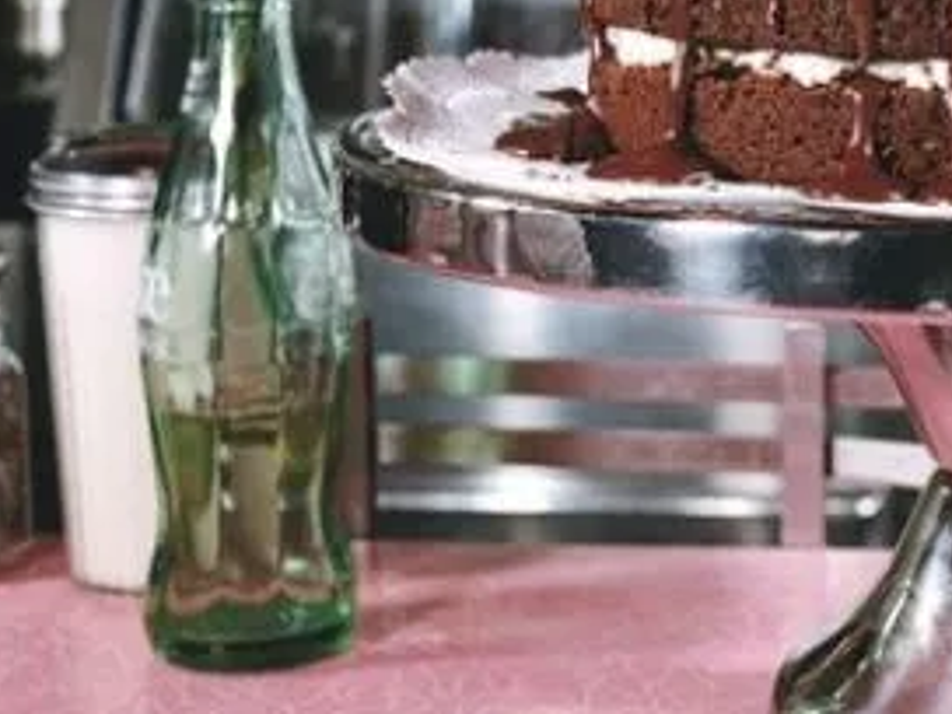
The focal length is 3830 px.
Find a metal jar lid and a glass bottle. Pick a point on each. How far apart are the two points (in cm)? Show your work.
Metal jar lid: pixel (99, 173), depth ≈ 111.9 cm
Glass bottle: pixel (246, 348), depth ≈ 105.8 cm
Gap in the image plane ≈ 7.1 cm
Depth gap = 111.9 - 105.8 = 6.1 cm
Straight-line distance = √(gap in the image plane² + depth gap²) = √(7.1² + 6.1²) = 9.4 cm
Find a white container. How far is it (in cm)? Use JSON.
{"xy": [99, 344], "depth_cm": 111.7}
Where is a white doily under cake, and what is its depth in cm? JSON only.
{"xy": [523, 85], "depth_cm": 113.1}
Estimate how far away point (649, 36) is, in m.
1.029
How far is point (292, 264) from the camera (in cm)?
106.4
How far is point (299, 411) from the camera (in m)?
1.064
